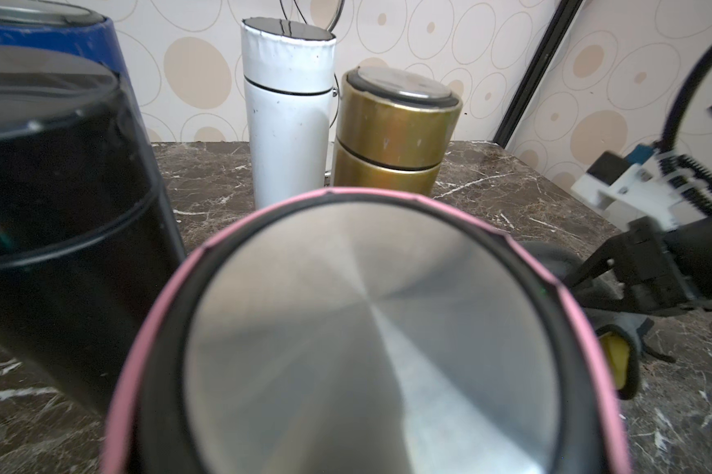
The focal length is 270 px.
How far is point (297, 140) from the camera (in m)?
0.200
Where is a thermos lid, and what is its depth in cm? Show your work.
Location: (286, 47)
Edges: (242, 53), (333, 59)
Size in the image = sqrt((333 - 242)**2 + (59 - 53)**2) = 91 px
Actual size ~ 5.8 cm
Distance from the camera = focal length * actual size / size in the image = 270 * 5.8 / 91 = 17.2 cm
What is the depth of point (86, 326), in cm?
8.7
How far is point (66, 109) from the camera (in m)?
0.063
